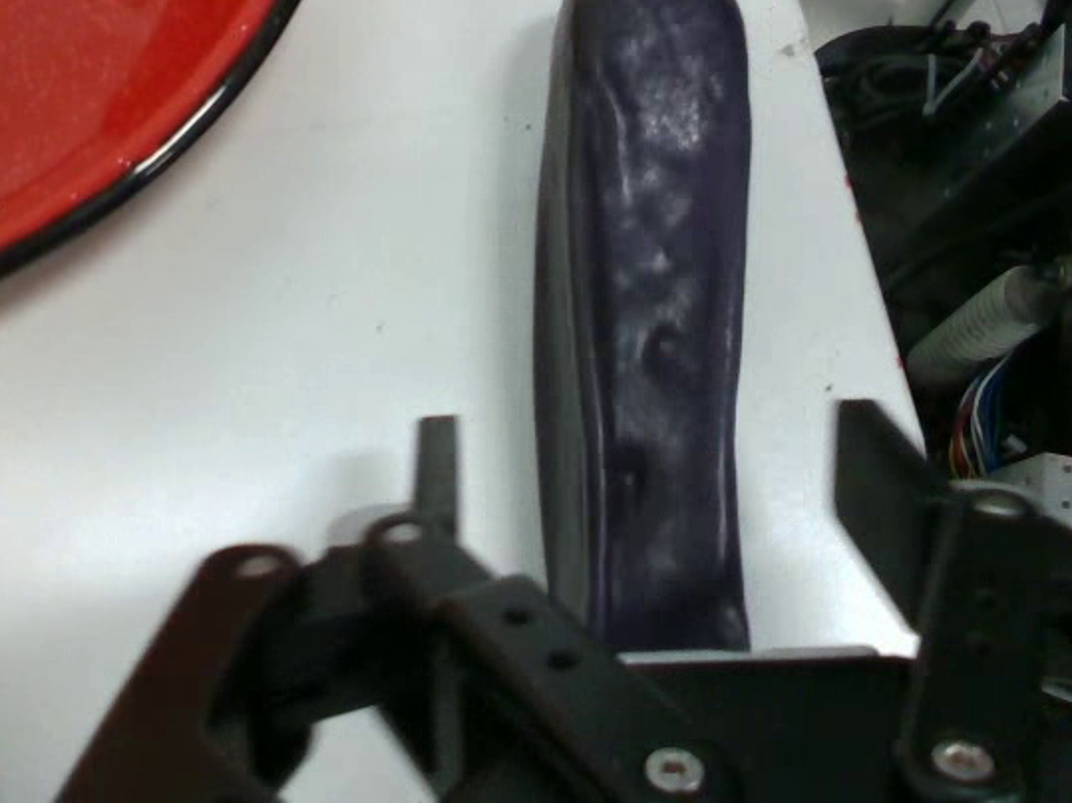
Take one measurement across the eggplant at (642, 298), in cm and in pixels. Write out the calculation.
Physical size: about 4.1 cm
Edge pixels: (536, 298), (742, 298)
Size in the image = 742 - 536 = 206 px
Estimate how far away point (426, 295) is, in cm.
24.8
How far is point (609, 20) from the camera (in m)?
0.228
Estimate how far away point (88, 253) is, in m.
0.247
